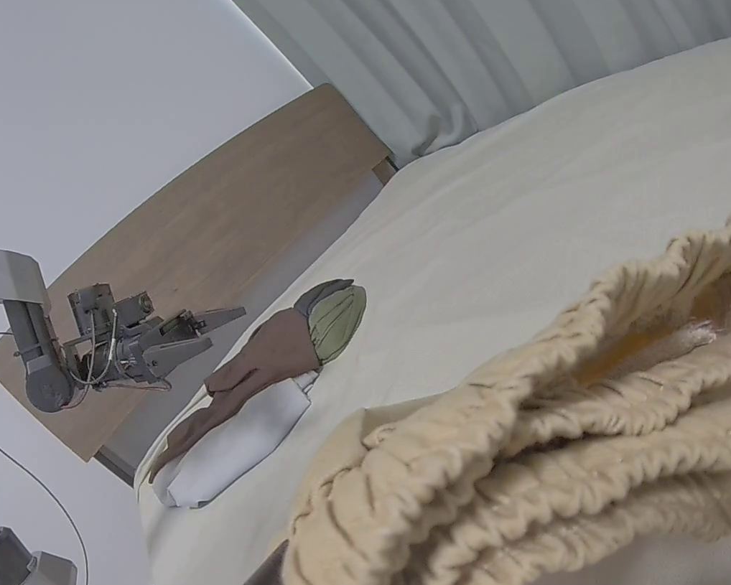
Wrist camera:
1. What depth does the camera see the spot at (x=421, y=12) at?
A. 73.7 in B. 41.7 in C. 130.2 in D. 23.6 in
B
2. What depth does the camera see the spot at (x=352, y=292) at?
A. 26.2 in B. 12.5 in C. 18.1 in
A
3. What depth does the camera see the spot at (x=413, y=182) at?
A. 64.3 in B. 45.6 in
B
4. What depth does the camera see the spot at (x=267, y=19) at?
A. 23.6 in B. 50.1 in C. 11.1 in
B
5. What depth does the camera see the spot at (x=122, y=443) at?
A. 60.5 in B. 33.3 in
B
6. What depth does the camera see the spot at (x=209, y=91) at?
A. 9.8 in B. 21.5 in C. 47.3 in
C
